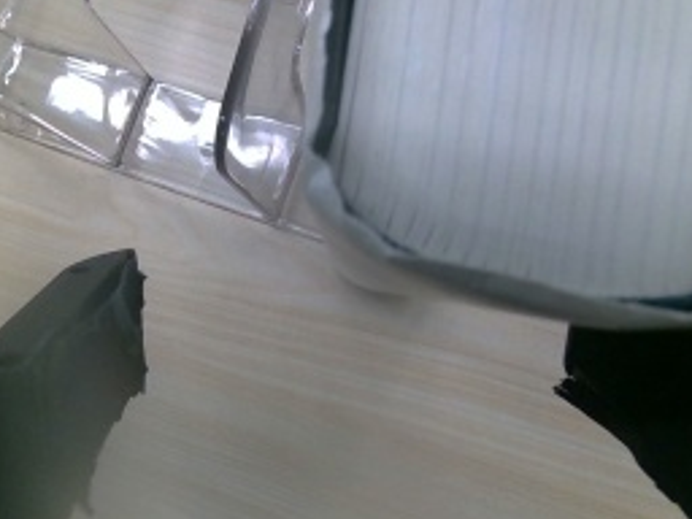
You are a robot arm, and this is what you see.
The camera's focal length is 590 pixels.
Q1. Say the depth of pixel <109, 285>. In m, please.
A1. 0.082 m

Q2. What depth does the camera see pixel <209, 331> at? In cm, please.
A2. 26.7 cm

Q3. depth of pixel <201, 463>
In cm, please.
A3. 26.4 cm

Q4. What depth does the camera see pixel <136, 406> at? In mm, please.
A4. 267 mm

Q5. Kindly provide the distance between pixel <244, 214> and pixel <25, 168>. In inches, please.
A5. 4.4 in

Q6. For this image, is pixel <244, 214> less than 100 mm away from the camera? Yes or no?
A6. no

